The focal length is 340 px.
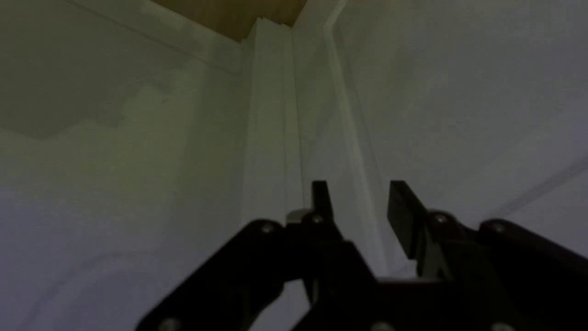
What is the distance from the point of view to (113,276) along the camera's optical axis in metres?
0.463

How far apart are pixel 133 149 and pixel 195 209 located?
16.2 cm

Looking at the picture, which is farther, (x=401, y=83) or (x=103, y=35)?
(x=103, y=35)

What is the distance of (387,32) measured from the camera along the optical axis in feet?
1.861

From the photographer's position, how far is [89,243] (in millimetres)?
479

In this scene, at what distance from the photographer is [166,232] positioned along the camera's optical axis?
537 millimetres

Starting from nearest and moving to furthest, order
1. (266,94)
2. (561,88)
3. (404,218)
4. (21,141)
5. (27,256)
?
(404,218) → (561,88) → (27,256) → (21,141) → (266,94)

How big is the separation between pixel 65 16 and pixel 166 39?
214 millimetres

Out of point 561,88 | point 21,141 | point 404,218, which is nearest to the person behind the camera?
point 404,218

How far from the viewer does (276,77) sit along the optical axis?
0.812 m

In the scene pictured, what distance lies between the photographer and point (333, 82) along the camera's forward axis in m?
0.655

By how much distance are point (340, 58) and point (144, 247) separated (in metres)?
0.486

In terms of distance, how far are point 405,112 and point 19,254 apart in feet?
1.782

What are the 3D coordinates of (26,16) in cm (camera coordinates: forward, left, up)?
(68.6, 54.9, 30.5)

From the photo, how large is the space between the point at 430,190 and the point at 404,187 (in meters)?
0.254

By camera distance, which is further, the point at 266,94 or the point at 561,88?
the point at 266,94

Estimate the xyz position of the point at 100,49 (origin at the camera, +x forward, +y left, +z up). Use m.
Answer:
(0.733, 0.426, 0.255)

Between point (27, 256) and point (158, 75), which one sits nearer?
point (27, 256)

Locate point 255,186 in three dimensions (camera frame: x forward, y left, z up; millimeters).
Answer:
(557, 68, -32)

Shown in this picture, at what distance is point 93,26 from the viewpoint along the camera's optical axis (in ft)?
2.511

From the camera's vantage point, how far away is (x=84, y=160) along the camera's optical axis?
558mm

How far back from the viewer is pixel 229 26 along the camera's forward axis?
1.013 metres

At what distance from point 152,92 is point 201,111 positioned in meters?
0.110
